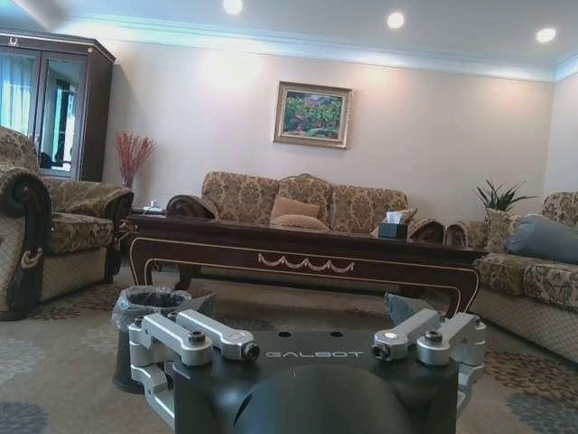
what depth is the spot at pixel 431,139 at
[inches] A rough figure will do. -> 152 inches.
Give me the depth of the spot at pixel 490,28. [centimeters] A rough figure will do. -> 335 centimeters.
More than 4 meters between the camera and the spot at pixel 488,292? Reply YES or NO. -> NO.
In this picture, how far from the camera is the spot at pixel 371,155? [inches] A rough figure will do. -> 152 inches.
